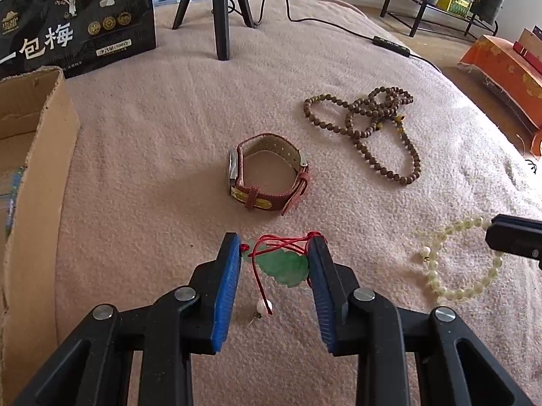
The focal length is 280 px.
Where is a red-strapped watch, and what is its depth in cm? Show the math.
Location: (252, 196)
Edges: (229, 166), (309, 179)
Apparent span = √((309 - 229)² + (179 - 166)²) = 81 px
True span ≈ 5.3 cm
Depth = focal length · true span / apparent span = 280 · 5.3 / 81 = 18.3 cm
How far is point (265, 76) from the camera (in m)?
0.287
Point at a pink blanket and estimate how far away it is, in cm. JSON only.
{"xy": [148, 208], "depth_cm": 17.0}
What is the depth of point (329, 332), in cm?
7.0
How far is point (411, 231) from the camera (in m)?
0.190
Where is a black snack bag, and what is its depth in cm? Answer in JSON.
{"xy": [81, 14], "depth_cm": 22.4}
